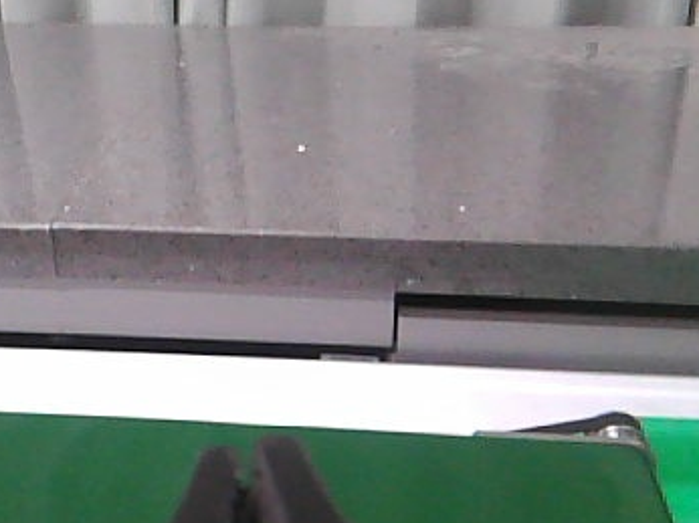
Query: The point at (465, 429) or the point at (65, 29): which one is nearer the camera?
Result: point at (465, 429)
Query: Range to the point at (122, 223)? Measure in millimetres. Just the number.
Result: 620
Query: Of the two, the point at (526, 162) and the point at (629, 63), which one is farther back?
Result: point at (629, 63)
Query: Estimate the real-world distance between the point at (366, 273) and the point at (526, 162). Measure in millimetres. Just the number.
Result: 185
